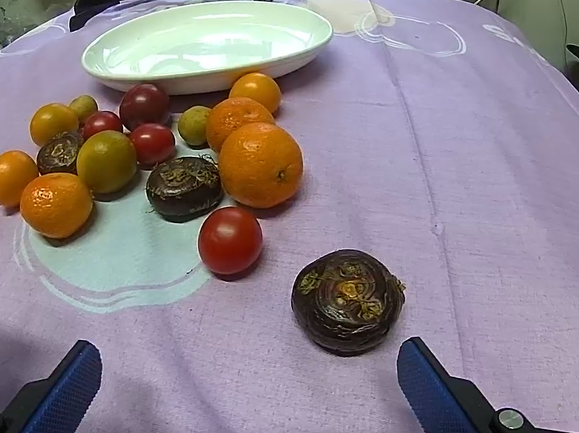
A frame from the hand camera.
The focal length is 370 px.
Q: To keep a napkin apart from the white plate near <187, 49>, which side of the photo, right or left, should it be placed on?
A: right
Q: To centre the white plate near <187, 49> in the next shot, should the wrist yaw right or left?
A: left
